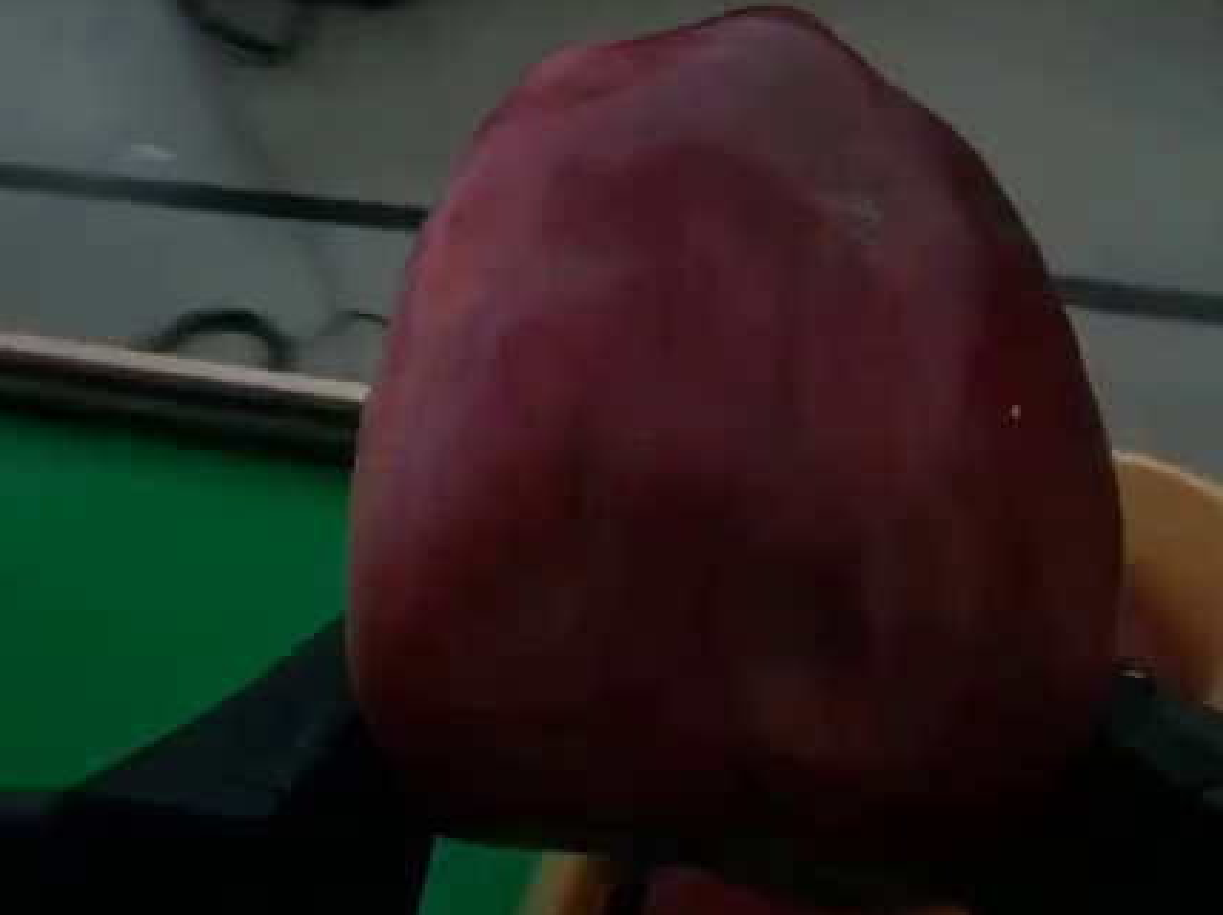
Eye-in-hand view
(1) For a two-finger grasp, how wide is the dark red apple, in inches? Digits only.
Solution: 2.3
(2) what depth is the dark red apple at
Give it in inches. Digits only.
Solution: 2.6
